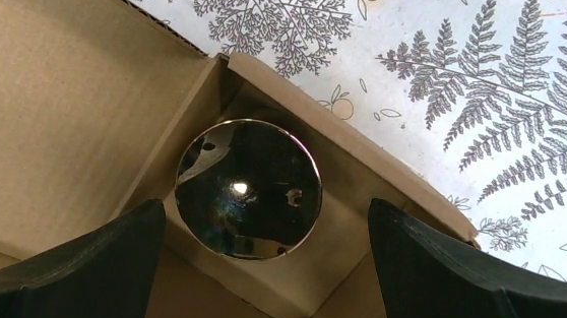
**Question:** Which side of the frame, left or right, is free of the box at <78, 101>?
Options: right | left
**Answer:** right

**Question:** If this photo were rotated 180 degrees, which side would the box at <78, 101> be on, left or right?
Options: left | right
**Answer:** right

